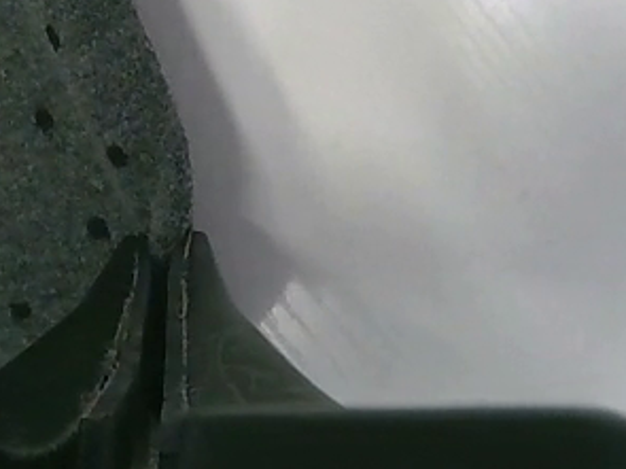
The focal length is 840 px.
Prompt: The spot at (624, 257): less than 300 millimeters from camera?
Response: yes

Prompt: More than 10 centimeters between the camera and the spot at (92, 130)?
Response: yes

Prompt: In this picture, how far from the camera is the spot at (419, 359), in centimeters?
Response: 17.2

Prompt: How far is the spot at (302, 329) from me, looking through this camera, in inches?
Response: 6.7

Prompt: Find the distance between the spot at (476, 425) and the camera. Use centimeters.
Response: 3.6

